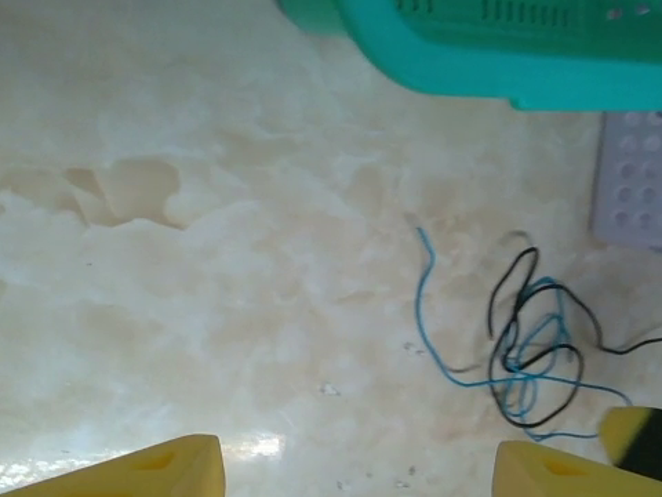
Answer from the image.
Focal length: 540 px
1. Depth estimate for the spot at (22, 253), please.
Approx. 19.3 cm
2. Does the spot at (155, 4) lie farther from the camera than the spot at (356, 84)?
Nope
3. Tell me how far into the scene the spot at (31, 356) sits, measured from the camera.
Approx. 19.8 cm
4. Q: distance between the spot at (621, 369) and the spot at (117, 309)?
Approx. 34.9 cm
